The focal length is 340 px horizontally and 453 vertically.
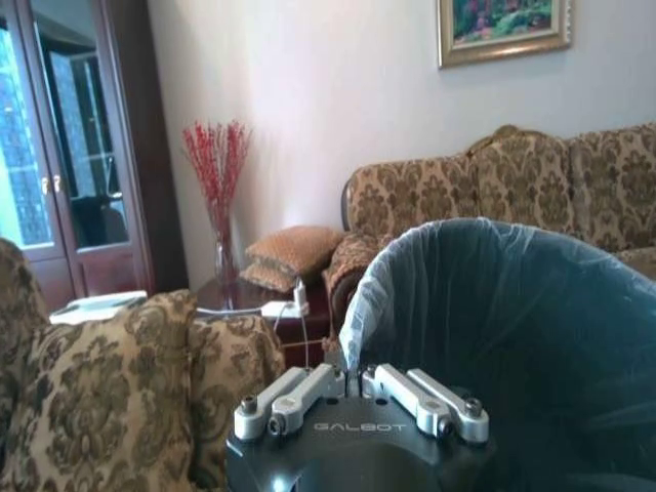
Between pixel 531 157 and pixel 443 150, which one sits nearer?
pixel 531 157

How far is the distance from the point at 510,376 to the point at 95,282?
86.63 inches

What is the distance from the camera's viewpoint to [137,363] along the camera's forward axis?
747mm

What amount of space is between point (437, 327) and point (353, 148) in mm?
1976

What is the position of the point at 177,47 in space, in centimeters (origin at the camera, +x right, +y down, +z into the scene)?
(-98.0, -95.7, 211.1)

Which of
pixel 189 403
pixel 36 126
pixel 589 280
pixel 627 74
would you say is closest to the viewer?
pixel 589 280

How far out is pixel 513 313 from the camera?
242 millimetres

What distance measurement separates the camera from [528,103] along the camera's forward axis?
208.1 cm

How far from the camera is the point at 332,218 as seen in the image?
7.221 ft

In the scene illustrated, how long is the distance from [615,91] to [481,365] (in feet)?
8.420

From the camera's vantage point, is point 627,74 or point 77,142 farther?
point 627,74

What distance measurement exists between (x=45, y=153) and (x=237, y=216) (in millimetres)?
1036

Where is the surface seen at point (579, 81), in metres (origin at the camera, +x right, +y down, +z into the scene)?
(1.537, -0.776, 2.054)

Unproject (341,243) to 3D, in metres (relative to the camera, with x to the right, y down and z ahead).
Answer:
(0.053, -0.021, 1.791)

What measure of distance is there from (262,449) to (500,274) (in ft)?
0.648

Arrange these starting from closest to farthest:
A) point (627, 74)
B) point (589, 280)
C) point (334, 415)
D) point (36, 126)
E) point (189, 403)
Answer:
point (334, 415), point (589, 280), point (189, 403), point (36, 126), point (627, 74)

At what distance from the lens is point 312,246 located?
1.776 m

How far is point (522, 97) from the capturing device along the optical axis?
207.9 cm

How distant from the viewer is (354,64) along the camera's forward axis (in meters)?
2.088

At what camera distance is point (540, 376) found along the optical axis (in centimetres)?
24.0

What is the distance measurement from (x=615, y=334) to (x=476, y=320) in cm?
8.4

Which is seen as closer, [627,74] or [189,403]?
[189,403]

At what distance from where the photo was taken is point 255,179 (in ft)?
7.196
